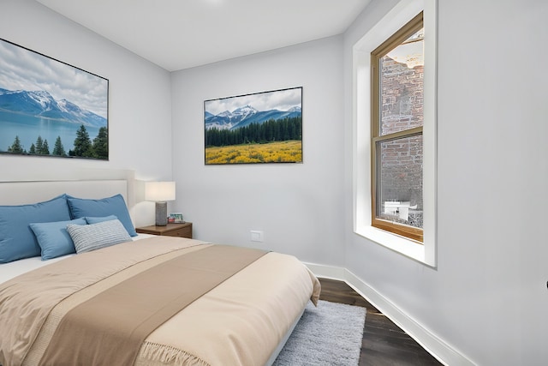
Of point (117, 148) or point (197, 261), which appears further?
point (117, 148)

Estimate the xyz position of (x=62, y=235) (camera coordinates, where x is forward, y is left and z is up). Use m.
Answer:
(2.18, 1.66, -0.41)

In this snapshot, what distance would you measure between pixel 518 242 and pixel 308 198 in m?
2.18

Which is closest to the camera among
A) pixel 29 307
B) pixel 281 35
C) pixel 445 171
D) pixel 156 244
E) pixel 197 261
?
pixel 29 307

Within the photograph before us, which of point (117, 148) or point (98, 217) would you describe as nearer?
point (98, 217)

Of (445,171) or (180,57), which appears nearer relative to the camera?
(445,171)

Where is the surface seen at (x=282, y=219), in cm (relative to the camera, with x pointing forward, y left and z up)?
(348, -10, -46)

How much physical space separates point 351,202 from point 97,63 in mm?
3155

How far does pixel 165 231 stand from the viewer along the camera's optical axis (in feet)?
10.8

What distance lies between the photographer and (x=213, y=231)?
3.87 meters

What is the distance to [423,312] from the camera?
6.31 ft

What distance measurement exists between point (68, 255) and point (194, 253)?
972 millimetres

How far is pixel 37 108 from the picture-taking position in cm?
246

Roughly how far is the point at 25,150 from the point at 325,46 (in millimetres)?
3151

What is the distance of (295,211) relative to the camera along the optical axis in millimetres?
3408

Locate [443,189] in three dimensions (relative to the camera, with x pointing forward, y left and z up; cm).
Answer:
(175, -107, -4)

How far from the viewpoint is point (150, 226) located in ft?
11.7

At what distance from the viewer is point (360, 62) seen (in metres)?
2.87

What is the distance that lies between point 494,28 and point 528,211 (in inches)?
36.3

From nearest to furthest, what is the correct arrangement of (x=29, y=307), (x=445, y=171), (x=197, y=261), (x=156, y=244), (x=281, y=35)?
(x=29, y=307)
(x=445, y=171)
(x=197, y=261)
(x=156, y=244)
(x=281, y=35)

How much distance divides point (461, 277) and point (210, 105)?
11.2 feet

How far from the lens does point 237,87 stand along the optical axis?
369 centimetres

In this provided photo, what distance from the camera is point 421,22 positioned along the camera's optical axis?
2158mm
